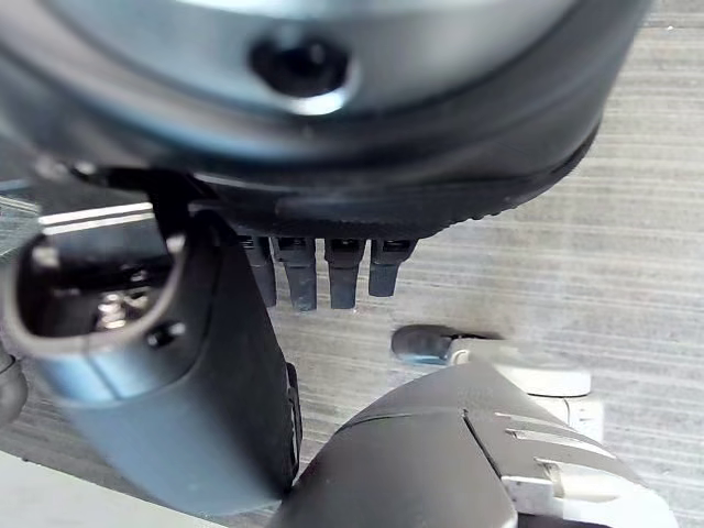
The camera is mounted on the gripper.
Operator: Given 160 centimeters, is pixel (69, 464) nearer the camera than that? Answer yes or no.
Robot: Yes.
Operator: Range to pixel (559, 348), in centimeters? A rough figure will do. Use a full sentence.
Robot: The range from the camera to pixel (559, 348) is 57 centimeters.
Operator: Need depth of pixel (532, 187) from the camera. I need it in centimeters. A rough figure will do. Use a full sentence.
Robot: Relative to the camera, pixel (532, 187) sits at a depth of 7 centimeters.
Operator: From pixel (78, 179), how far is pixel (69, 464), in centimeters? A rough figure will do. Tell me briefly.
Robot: Straight-line distance, pixel (78, 179) to pixel (69, 464): 95 centimeters.
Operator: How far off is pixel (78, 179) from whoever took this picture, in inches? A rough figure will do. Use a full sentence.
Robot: Pixel (78, 179) has a depth from the camera of 2 inches.
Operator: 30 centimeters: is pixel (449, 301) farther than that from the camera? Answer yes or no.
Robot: Yes.
